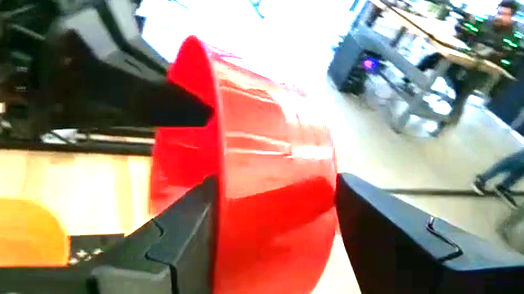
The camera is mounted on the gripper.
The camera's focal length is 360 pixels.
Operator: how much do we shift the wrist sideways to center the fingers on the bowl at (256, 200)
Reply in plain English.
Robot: 1.0 centimetres to the left, approximately.
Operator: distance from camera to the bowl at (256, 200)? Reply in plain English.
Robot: The bowl at (256, 200) sits about 9.9 centimetres away.
